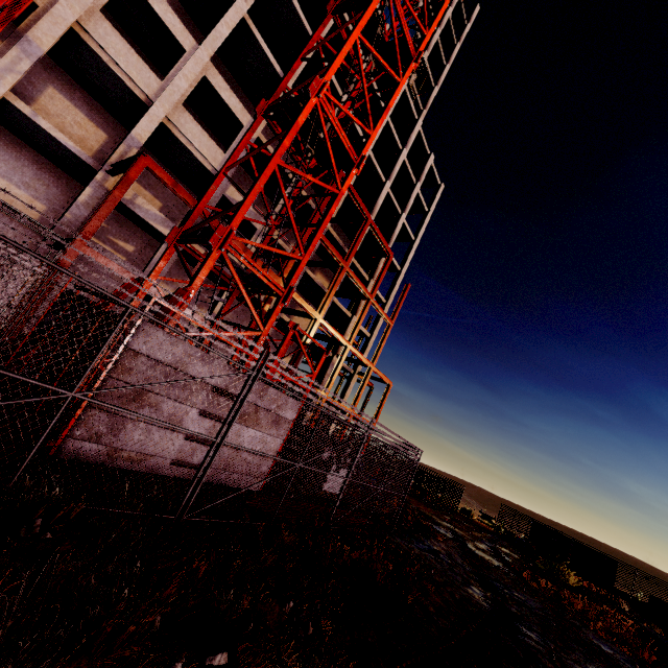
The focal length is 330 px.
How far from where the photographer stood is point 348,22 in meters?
10.3

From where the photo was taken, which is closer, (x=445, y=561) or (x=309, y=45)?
(x=445, y=561)

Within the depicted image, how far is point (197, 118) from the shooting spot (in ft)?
68.9

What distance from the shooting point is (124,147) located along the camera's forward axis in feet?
49.3

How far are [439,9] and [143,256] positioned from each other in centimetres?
1879

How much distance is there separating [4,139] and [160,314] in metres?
16.5

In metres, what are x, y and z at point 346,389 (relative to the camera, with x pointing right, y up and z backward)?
(1.14, -5.31, -31.77)

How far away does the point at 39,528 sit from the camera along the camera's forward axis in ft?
9.59

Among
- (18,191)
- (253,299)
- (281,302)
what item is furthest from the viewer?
(253,299)

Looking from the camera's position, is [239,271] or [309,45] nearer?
[239,271]

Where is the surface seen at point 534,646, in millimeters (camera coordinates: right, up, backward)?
(3948, -6142, -6562)

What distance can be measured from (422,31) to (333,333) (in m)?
15.3

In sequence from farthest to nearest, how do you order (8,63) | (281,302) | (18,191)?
(18,191) → (8,63) → (281,302)

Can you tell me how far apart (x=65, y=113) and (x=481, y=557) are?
92.6 ft

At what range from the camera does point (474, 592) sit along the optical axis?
8.49m

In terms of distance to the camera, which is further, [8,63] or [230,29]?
[230,29]

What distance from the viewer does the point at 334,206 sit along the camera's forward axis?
10195 mm

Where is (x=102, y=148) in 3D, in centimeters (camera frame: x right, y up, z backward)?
(-1228, 984, -1773)

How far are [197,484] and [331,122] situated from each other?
9.69 metres

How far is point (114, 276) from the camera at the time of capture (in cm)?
1577

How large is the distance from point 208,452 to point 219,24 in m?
21.7

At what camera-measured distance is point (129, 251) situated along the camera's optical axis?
19578 mm

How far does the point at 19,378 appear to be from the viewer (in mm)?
3326
